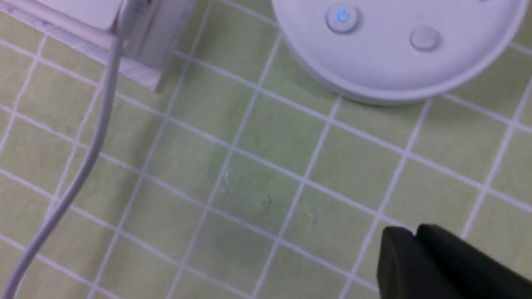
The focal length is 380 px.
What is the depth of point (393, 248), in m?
0.095
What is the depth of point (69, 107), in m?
0.244
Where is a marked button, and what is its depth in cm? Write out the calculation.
Position in the image: (344, 15)
Edge pixels: (326, 18), (359, 18)
Apparent span = 359 − 326 = 33 px
Real span ≈ 1.7 cm
Depth = focal length × real span / apparent span = 380 × 1.7 / 33 = 19.6 cm
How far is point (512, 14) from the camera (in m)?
0.193
